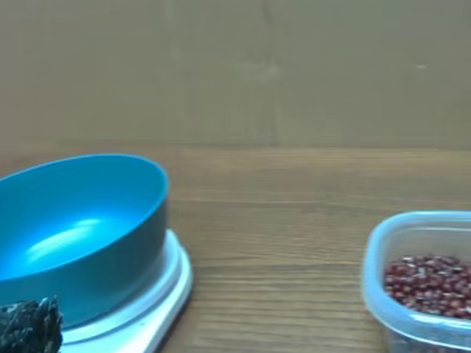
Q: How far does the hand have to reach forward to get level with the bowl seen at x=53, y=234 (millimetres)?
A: 260 millimetres
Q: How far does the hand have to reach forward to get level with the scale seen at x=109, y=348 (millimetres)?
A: 157 millimetres
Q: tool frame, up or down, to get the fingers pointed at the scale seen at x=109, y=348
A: Down
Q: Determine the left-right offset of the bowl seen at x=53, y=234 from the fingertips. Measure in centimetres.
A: Left: 20.5 centimetres
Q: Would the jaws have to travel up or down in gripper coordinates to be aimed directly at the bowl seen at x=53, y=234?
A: Down
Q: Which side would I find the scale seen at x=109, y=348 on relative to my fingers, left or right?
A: Left
